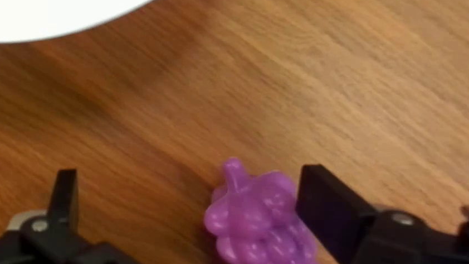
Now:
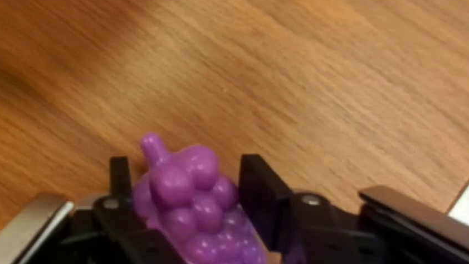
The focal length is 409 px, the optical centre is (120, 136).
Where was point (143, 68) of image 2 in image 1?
[205, 86]
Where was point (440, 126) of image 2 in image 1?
out of view
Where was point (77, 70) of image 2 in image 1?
[141, 88]
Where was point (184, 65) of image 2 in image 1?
[244, 83]
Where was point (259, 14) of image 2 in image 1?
[317, 33]
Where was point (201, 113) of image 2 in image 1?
[261, 130]
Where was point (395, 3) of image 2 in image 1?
[449, 22]
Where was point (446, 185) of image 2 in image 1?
out of view
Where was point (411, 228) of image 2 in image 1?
on the gripper
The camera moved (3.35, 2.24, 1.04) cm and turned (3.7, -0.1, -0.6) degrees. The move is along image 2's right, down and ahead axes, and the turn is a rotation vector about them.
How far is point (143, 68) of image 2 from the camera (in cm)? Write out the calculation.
Match in image 1: (205, 86)
Lens distortion: small
With the camera's turn undone = (205, 86) rotated by (-3.7, 0.1, 0.6) degrees = (206, 114)
Parallax in x = 206 - 143 = 63 px
Pixels from centre = 206 - 120 = 86 px
Depth = (focal length * move right - pixels from centre * move ahead) / parallax = (409 * 3.35 - 86 * 1.04) / 63 = (1370.15 - 89.44) / 63 = 1280.71 / 63 = 20.3 cm
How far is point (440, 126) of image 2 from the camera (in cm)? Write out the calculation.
Match in image 1: out of view, so can't triangulate
Depth ≈ 19.2 cm
